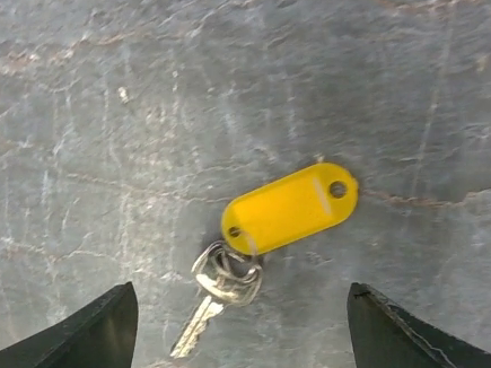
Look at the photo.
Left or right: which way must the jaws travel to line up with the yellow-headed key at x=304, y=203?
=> right
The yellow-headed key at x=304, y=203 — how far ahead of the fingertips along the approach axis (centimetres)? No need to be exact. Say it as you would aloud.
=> three centimetres
